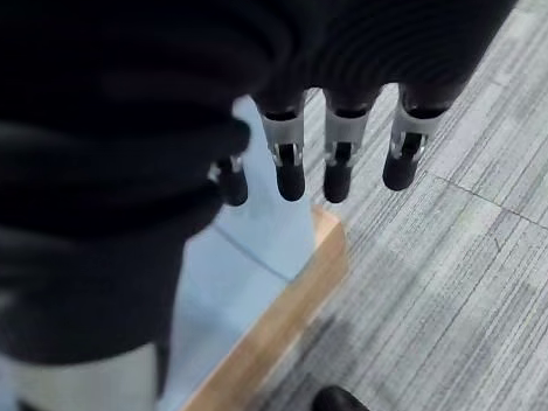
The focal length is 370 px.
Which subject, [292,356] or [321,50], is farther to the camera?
[292,356]

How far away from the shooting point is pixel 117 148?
0.292 feet

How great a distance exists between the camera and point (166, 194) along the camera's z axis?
0.344 feet

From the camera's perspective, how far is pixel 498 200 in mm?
617

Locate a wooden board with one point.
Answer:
[270, 341]

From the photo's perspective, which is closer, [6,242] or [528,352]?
[6,242]

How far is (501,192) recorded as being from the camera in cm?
62.3

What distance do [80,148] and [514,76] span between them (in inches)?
33.78

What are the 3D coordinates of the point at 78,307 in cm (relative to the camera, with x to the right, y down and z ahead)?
(-5.8, 3.1, 11.0)

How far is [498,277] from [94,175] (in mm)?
627

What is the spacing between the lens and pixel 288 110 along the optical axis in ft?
0.51

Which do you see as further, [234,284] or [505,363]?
[505,363]

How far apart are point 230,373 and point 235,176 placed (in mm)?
370

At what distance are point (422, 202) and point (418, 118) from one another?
563 mm

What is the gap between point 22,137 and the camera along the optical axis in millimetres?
83

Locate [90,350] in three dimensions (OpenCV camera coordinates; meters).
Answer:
(-0.060, 0.048, 0.118)

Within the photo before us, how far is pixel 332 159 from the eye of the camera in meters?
0.20

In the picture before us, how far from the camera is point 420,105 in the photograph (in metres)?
0.11
